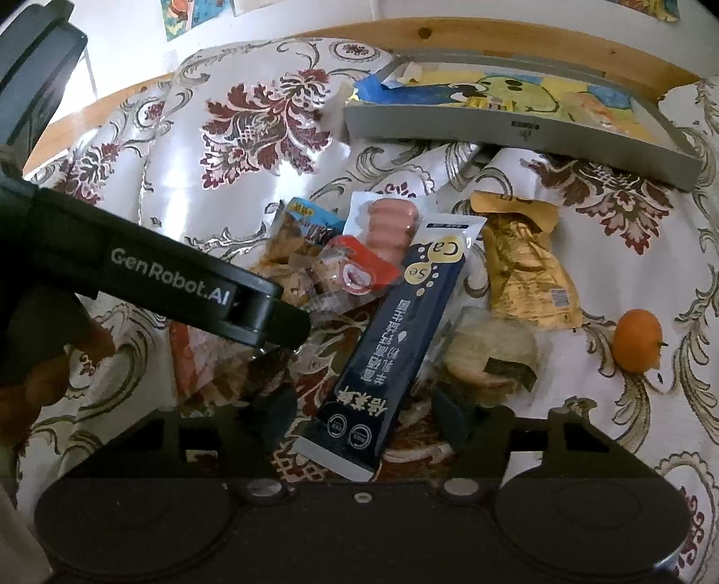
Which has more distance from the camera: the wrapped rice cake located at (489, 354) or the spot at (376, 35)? The spot at (376, 35).
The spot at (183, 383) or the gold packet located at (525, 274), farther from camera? The gold packet located at (525, 274).
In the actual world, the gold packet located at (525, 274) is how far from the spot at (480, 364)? 8.0 cm.
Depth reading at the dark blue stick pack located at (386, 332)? 17.6 cm.
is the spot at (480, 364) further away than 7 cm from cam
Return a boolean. True
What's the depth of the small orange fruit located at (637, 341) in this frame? 13.7 cm.
